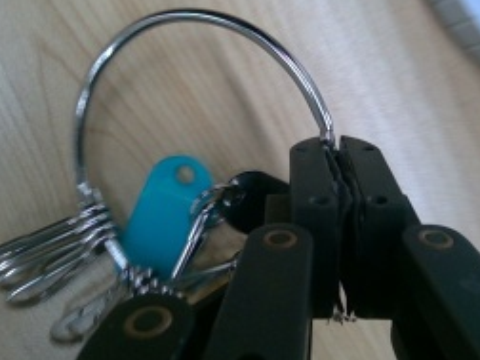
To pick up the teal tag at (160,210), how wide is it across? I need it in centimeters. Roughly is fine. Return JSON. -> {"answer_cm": 2}
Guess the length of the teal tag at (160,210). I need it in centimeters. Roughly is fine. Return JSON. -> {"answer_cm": 4}
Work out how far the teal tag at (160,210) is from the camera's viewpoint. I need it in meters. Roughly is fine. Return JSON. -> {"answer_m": 0.14}
